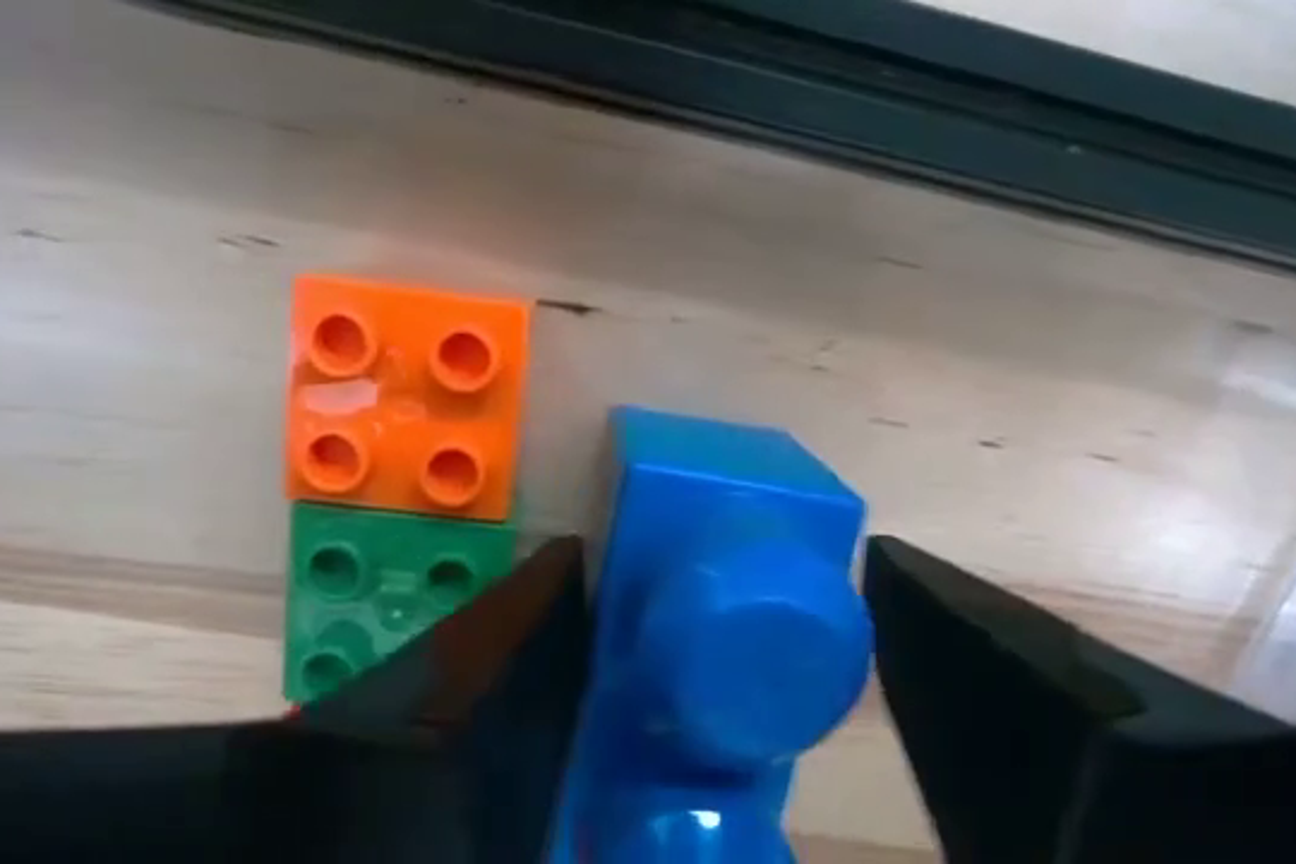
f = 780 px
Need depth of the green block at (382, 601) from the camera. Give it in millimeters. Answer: 116 millimeters
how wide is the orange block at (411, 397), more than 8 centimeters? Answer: no
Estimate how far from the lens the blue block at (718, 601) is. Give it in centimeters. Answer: 7.9 centimeters
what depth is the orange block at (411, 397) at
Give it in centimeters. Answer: 11.0 centimeters
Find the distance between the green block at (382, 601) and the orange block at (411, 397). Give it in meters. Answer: 0.031 meters
